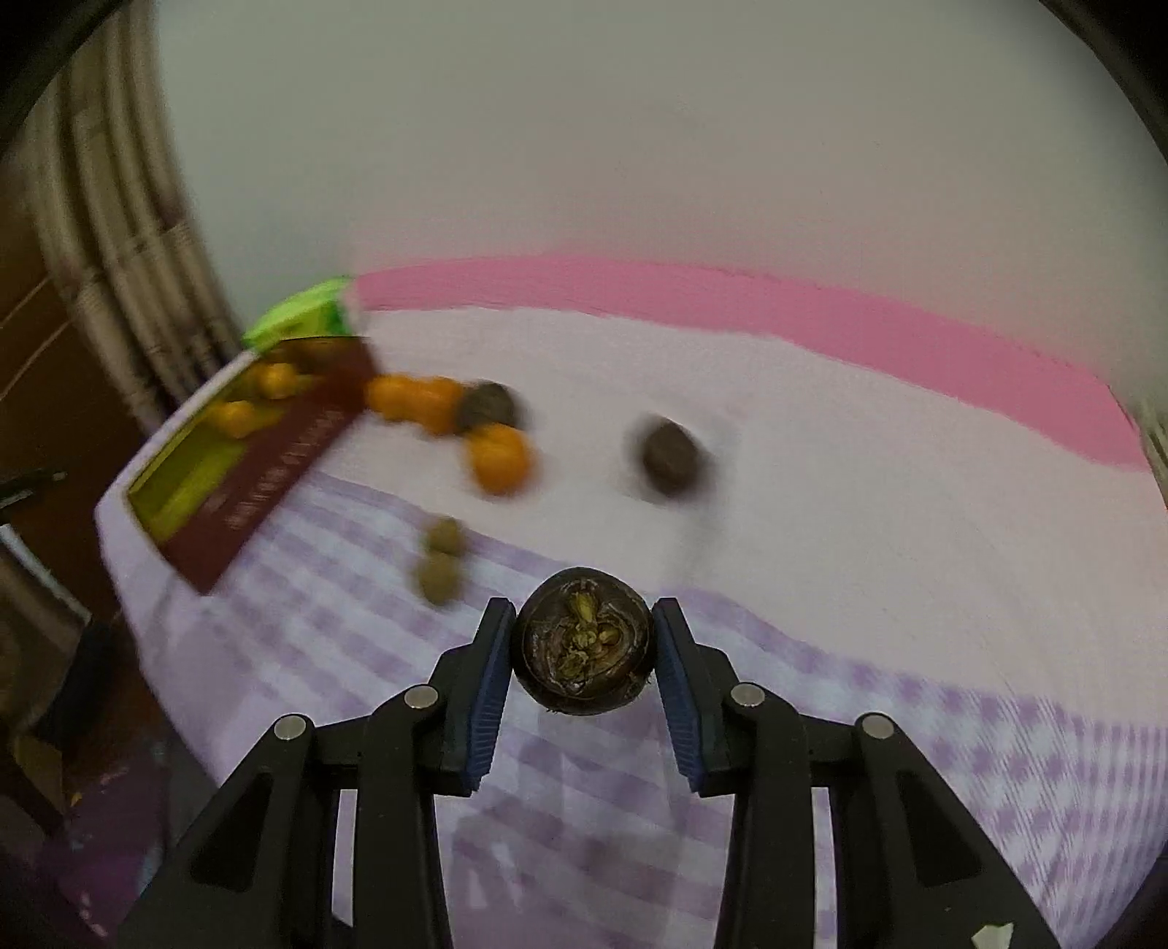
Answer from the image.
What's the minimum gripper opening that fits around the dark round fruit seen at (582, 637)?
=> 3.6 centimetres
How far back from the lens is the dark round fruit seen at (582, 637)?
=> 10.5 centimetres
